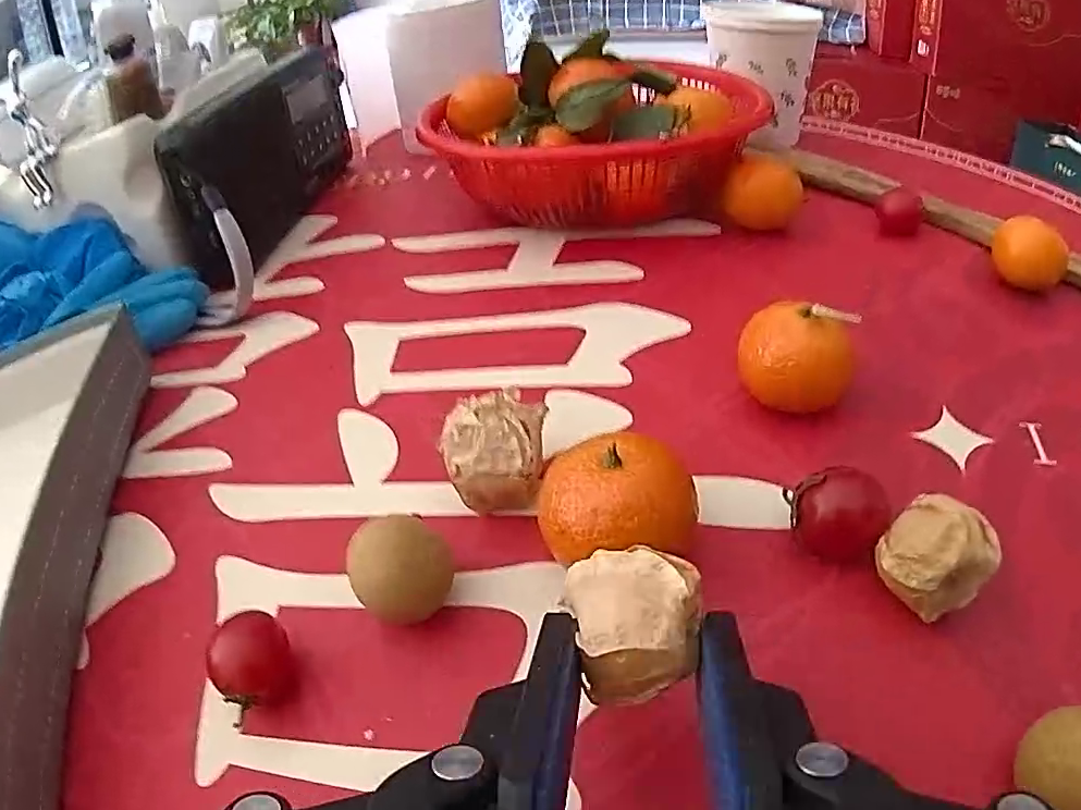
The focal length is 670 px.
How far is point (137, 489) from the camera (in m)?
0.188
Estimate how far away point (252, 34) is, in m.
1.323
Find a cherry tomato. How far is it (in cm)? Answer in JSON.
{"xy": [246, 654], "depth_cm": 12.9}
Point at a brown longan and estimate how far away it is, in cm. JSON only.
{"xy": [397, 568], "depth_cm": 14.2}
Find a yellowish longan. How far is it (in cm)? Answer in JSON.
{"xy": [1071, 762], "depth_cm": 10.3}
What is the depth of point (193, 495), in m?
0.185
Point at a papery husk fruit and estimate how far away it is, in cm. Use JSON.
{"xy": [634, 621], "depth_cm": 11.0}
